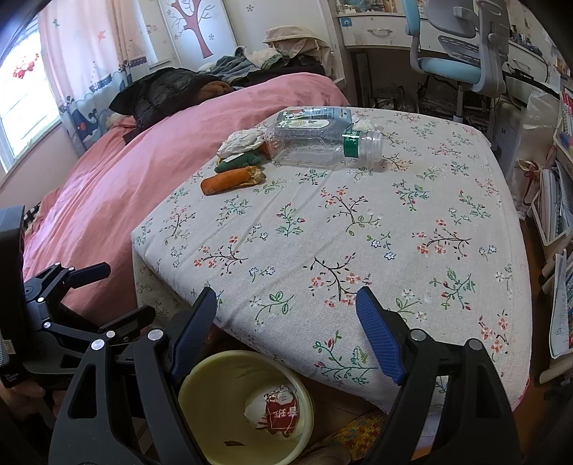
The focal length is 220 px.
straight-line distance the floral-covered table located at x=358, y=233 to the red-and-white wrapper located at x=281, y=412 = 45.5 cm
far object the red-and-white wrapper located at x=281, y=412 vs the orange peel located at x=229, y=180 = the red-and-white wrapper
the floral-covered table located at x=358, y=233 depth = 19.9 cm
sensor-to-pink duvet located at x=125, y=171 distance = 38.2 cm
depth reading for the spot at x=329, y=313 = 15.0 cm
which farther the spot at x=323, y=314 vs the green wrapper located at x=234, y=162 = the green wrapper located at x=234, y=162
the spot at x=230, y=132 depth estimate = 44.1 cm
